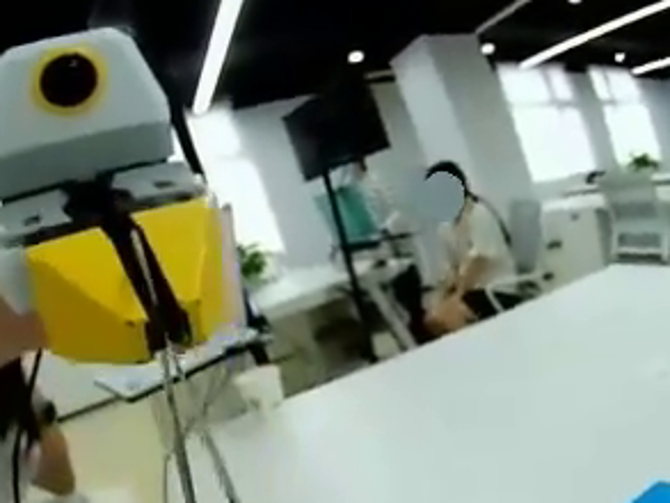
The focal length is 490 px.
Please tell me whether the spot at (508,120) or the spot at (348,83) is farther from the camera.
The spot at (508,120).
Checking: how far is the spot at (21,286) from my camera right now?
~12 cm.
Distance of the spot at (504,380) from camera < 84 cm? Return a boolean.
True
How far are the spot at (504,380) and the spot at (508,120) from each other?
~428 cm.
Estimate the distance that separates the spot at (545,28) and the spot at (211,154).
~388 cm.
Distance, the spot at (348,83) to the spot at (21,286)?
~196 cm.
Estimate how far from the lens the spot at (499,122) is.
~433 cm.
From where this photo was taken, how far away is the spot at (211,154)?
~443 cm.
